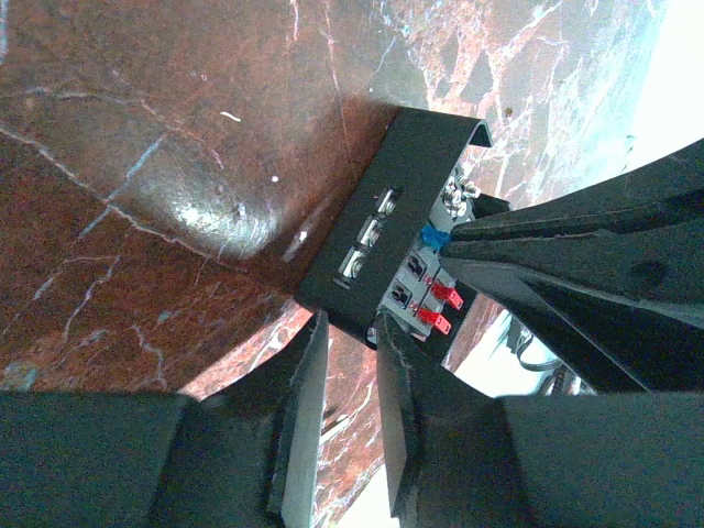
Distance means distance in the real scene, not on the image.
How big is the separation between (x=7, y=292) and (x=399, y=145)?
0.398ft

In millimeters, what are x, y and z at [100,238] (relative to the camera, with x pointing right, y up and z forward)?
(-56, 6, 95)

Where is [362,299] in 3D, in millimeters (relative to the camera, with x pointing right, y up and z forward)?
(3, -11, 141)

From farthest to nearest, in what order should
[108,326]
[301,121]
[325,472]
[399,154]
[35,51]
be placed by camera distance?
[325,472] → [399,154] → [301,121] → [108,326] → [35,51]

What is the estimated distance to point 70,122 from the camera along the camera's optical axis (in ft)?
0.271

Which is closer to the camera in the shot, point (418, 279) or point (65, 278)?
point (65, 278)

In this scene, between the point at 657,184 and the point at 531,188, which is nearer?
the point at 657,184

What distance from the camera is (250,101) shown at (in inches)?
4.40

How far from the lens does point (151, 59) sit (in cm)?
9.0

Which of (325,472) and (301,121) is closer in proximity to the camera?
(301,121)

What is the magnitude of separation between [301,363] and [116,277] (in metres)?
0.049

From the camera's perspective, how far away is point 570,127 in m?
0.347

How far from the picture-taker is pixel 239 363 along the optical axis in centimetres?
14.4

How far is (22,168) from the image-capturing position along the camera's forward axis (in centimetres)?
7.9

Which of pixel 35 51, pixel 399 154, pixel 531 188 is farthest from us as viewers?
pixel 531 188

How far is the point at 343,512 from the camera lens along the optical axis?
0.265m

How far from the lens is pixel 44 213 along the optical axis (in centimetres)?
8.5

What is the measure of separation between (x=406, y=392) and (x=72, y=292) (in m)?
0.076

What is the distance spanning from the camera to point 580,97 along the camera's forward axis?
338mm

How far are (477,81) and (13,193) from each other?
0.613 ft

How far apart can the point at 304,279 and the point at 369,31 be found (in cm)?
8.4

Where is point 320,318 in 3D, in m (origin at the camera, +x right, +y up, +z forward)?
(-0.010, -0.016, 0.131)

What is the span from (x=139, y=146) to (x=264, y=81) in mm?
37
